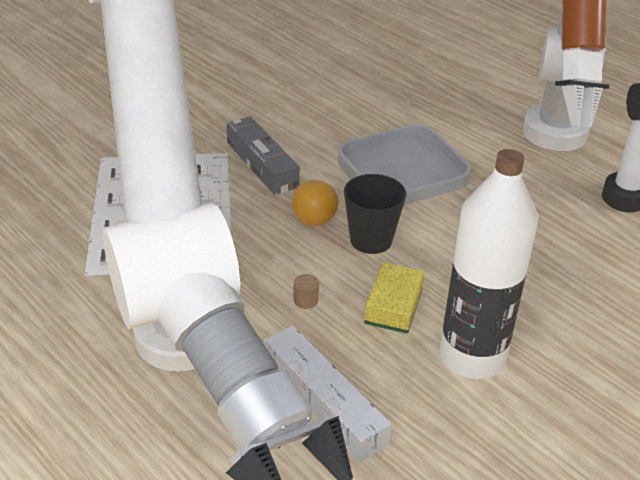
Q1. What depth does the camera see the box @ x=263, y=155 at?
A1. 1.46 m.

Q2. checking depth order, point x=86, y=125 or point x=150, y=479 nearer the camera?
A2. Point x=150, y=479.

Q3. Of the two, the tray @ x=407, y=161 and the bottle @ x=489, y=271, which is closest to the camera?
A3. The bottle.

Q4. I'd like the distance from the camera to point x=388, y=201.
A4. 1.36 m.

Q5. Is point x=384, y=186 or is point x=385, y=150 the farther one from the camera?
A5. Point x=385, y=150.

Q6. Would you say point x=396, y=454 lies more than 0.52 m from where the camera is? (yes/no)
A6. Yes.

